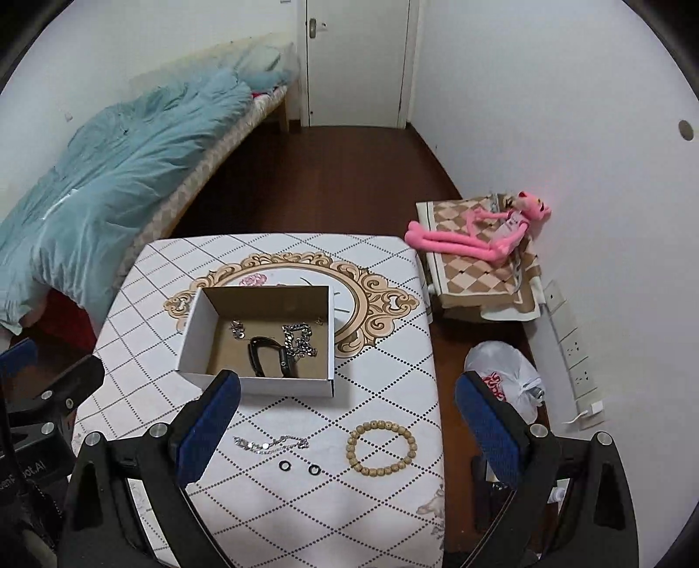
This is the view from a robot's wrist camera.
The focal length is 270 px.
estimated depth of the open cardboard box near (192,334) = 11.7 in
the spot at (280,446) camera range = 10.9 in
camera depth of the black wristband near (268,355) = 13.6 in
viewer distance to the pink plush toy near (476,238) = 32.0 in
